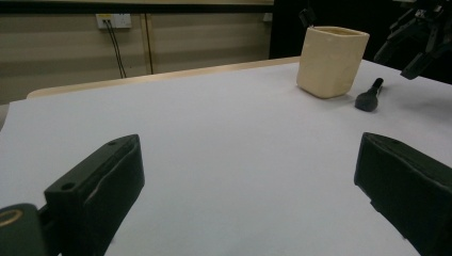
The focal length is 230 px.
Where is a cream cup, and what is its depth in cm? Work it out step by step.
Pixel: (332, 61)
Edges: (300, 55), (357, 68)
Size in pixels = √((357 - 300)² + (68 - 55)²) = 58 px
Physical size ≈ 9.8 cm
Depth = focal length · physical size / size in pixels = 230 · 9.8 / 58 = 38.9 cm
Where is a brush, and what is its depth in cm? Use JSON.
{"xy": [369, 97], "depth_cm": 37.7}
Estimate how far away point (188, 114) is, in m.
0.340
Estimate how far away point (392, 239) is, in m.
0.187
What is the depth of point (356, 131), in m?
0.324
